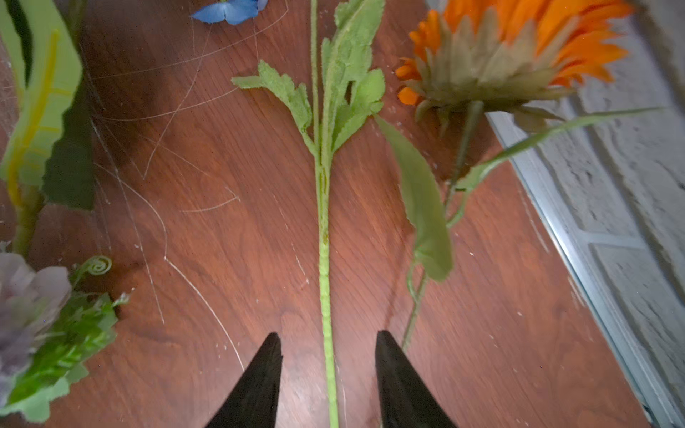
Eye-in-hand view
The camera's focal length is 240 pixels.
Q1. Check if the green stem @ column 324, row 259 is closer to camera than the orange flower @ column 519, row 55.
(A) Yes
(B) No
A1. B

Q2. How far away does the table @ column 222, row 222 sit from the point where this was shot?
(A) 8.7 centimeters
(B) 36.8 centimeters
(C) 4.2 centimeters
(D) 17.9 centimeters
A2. D

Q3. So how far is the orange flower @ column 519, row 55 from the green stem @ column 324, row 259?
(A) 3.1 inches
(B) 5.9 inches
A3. B

